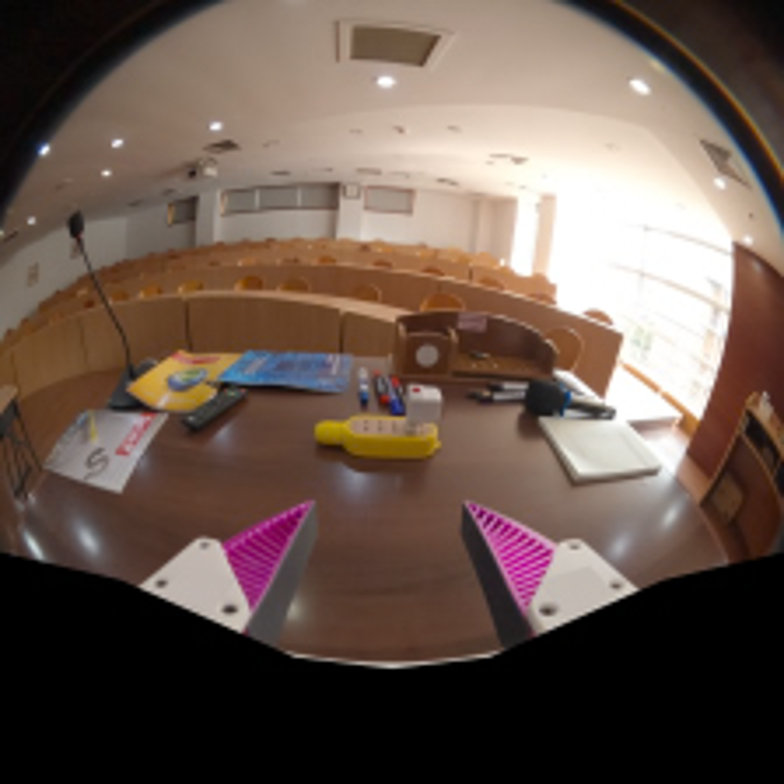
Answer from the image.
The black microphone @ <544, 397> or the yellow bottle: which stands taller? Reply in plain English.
It's the black microphone.
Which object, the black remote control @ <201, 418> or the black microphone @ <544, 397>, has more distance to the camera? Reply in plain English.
It would be the black microphone.
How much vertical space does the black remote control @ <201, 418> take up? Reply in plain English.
I'd say 2.4 centimeters.
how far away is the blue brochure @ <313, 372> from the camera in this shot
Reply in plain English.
About 65.8 centimeters.
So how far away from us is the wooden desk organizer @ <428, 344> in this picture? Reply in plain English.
It's roughly 64.8 centimeters from the lens.
